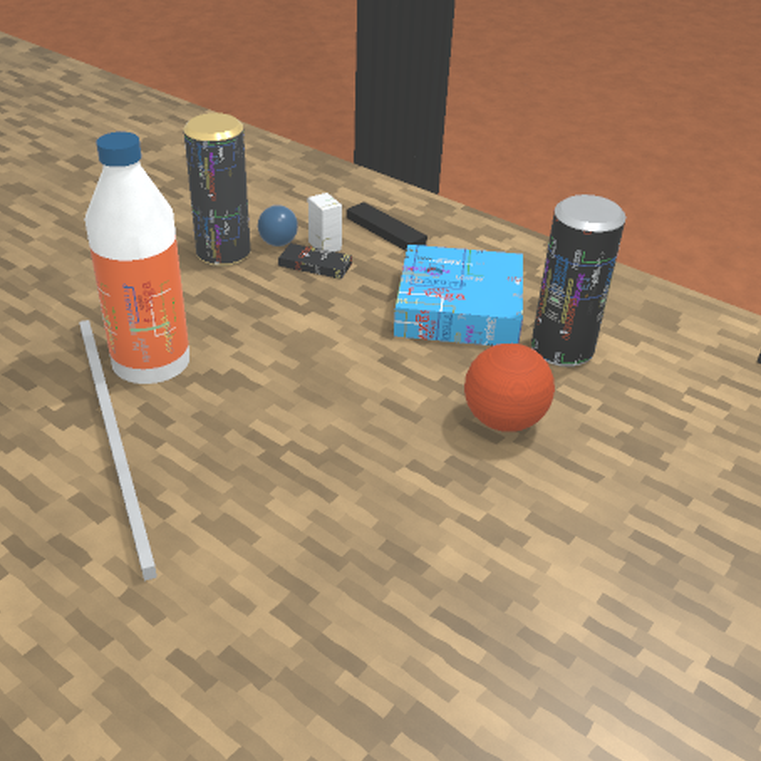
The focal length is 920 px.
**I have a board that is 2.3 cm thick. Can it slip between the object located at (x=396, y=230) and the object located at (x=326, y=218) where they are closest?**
Yes.

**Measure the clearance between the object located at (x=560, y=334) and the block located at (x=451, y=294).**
1.0 cm.

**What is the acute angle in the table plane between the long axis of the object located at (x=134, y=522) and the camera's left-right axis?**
68°.

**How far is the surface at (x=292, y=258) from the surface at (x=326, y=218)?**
5.0 cm.

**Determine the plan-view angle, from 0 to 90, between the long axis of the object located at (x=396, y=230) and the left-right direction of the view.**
47°.

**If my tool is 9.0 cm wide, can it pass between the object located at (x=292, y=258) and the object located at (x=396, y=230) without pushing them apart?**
No.

